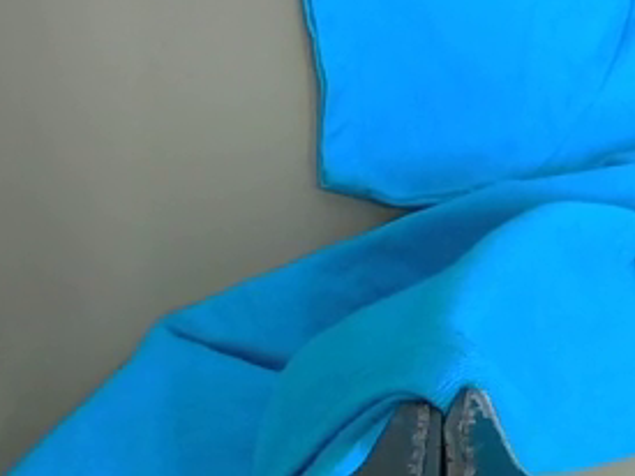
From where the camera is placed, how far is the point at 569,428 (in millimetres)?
339

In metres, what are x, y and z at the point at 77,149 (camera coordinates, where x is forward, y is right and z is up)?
(0.342, -0.085, 0.031)

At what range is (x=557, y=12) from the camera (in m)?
0.422

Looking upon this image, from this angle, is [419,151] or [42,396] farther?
[419,151]

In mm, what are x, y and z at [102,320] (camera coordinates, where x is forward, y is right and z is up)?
(333, -75, -30)

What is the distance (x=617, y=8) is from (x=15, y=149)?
285 mm

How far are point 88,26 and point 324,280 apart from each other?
0.128m

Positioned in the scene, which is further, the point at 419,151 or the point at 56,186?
the point at 419,151

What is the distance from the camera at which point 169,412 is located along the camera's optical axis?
326 millimetres

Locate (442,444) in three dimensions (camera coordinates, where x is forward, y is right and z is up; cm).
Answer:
(11.8, 1.7, -2.8)

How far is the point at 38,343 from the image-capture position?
32.5cm

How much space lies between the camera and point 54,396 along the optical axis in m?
0.323

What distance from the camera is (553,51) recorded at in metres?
0.417

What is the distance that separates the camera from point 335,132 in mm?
374

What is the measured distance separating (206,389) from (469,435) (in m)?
0.223

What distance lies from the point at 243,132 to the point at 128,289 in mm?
76

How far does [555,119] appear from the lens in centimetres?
40.9

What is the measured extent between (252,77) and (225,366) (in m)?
0.116

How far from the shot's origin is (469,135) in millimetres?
394

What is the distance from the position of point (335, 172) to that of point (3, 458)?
0.531ft
